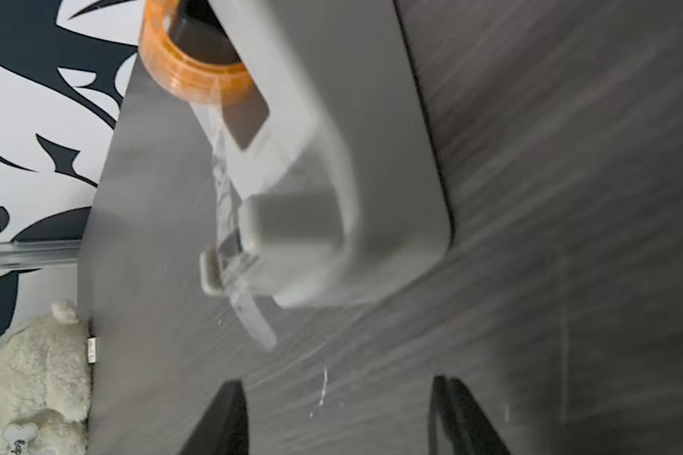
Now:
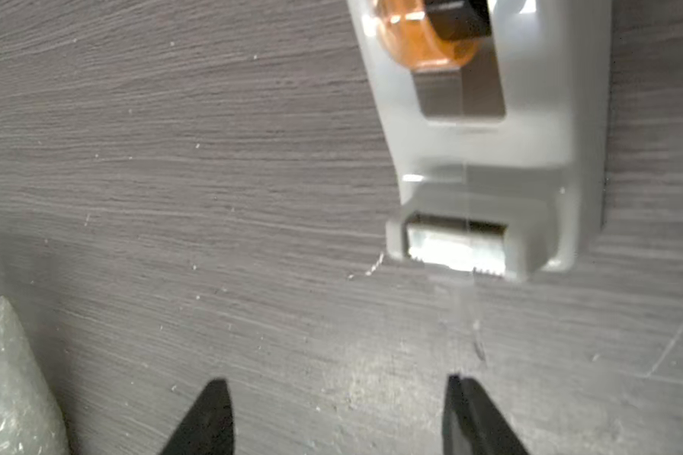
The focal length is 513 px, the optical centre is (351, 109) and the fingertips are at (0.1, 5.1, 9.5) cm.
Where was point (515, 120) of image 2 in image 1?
[277, 115]
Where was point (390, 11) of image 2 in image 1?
[168, 66]
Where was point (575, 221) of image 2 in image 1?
[353, 184]
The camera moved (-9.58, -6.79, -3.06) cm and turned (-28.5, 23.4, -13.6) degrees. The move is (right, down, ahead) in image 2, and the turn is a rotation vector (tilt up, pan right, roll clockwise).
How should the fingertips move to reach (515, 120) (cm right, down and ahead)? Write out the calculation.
In image 1: (277, 115)
Lens distortion: small
With the camera's turn undone = (277, 115) rotated by (28.5, -23.4, 13.6) degrees = (38, -245)
Shift in x = 38 − 515 = -477 px
Pixels from centre = 38 − 351 = -313 px
Depth = (focal length × move right − pixels from centre × move ahead) ÷ shift = (513 × (-9.58) − (-313) × (-3.06)) ÷ (-477) = (-4914.54 − 957.78) ÷ (-477) = -5872.32 ÷ (-477) = 12.3 cm
Right of the camera = (x − centre x) × depth ÷ focal length = (515 − 351) × 12.3 ÷ 513 = 3.9 cm
Down from the camera = (y − centre y) × depth ÷ focal length = (120 − 109) × 12.3 ÷ 513 = 0.3 cm
From the fingertips = (right, down, depth) − fingertips = (3.9, 0.3, 12.3) − (0.1, 5.1, 9.5) = (3.8, -4.8, 2.8) cm
Between the fingers? no
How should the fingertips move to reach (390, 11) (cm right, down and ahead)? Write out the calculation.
In image 1: (168, 66)
Lens distortion: small
With the camera's turn undone = (168, 66) rotated by (28.5, -23.4, 13.6) degrees = (-163, -412)
Shift in x = -163 − 390 = -553 px
Pixels from centre = -163 − 351 = -514 px
Depth = (focal length × move right − pixels from centre × move ahead) ÷ shift = (513 × (-9.58) − (-514) × (-3.06)) ÷ (-553) = (-4914.54 − 1572.84) ÷ (-553) = -6487.38 ÷ (-553) = 11.7 cm
Right of the camera = (x − centre x) × depth ÷ focal length = (390 − 351) × 11.7 ÷ 513 = 0.9 cm
Down from the camera = (y − centre y) × depth ÷ focal length = (11 − 109) × 11.7 ÷ 513 = -2.2 cm
From the fingertips = (right, down, depth) − fingertips = (0.9, -2.2, 11.7) − (0.1, 5.1, 9.5) = (0.8, -7.3, 2.2) cm
Between the fingers? no
